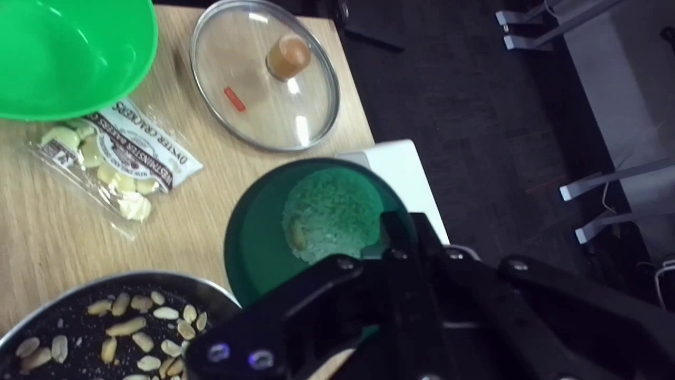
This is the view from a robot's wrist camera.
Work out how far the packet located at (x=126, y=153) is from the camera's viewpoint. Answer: 0.295 m
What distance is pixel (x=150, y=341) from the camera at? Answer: 0.284 m
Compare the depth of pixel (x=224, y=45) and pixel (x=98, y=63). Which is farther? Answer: pixel (x=224, y=45)
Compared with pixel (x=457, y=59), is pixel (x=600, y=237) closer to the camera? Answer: no
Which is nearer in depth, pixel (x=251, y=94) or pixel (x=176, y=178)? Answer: pixel (x=176, y=178)
